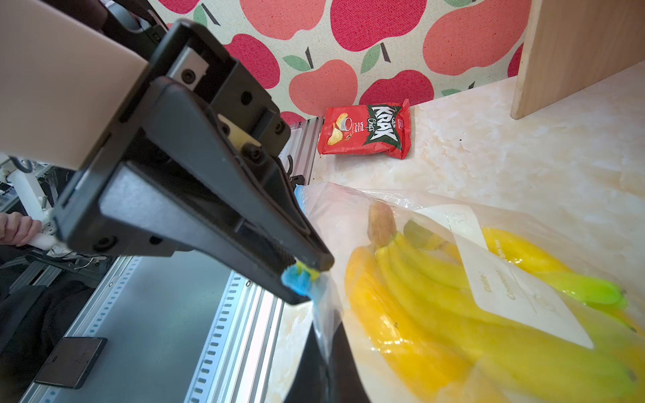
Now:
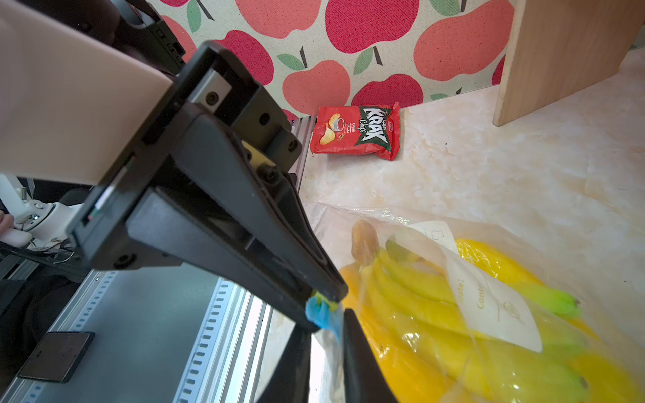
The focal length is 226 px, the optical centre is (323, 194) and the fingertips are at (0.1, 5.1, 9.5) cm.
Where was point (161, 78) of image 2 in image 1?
[134, 56]
